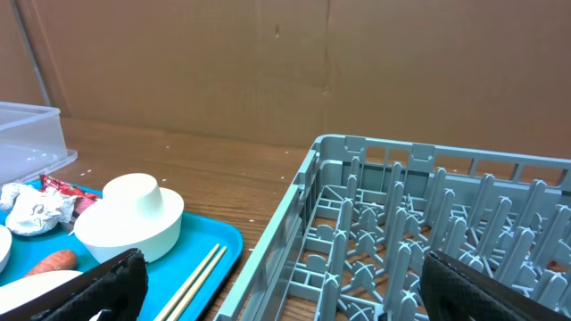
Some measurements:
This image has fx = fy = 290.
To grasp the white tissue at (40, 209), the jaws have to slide left.
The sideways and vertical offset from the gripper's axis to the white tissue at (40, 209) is 31.4 cm to the left and 14.0 cm down.
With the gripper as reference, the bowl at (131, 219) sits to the left.
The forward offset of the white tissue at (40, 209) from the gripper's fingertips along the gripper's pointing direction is 23.5 cm.
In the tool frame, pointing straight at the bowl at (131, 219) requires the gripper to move down.
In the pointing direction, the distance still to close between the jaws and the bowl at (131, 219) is 19.1 cm.
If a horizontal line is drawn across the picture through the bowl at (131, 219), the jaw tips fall below it.
